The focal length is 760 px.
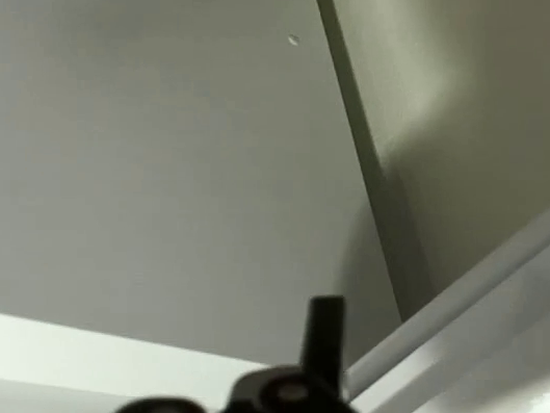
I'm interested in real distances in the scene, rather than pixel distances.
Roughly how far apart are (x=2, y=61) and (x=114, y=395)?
0.222 metres

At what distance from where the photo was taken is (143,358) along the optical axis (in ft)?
1.508

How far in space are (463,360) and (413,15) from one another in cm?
62.6

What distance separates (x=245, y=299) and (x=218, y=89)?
204 millimetres

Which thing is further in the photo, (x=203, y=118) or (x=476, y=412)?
(x=203, y=118)

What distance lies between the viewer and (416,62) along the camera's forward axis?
78.1 cm

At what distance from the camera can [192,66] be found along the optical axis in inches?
25.29

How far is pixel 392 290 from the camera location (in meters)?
0.620

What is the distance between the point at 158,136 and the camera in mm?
562

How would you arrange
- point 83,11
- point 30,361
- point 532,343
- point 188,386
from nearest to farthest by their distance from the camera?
point 532,343 < point 30,361 < point 188,386 < point 83,11

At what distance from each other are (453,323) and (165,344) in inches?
9.10

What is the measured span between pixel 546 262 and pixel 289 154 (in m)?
0.432

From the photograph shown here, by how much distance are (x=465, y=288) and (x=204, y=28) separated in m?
0.470

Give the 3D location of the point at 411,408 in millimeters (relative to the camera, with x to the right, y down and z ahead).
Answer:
(48, 71, 259)

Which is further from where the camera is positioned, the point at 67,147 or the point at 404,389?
the point at 67,147

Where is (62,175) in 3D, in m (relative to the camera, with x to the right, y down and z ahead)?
(-0.126, -0.018, 0.487)

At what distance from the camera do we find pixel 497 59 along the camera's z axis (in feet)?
2.255

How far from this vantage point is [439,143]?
0.715 m

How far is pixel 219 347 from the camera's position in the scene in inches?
18.70

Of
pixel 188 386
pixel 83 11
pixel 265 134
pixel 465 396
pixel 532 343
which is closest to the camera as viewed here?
pixel 532 343

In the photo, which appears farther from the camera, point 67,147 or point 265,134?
point 265,134

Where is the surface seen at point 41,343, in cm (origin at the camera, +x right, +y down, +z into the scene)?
(-12.6, 7.6, 43.3)

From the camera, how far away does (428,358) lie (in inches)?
10.35
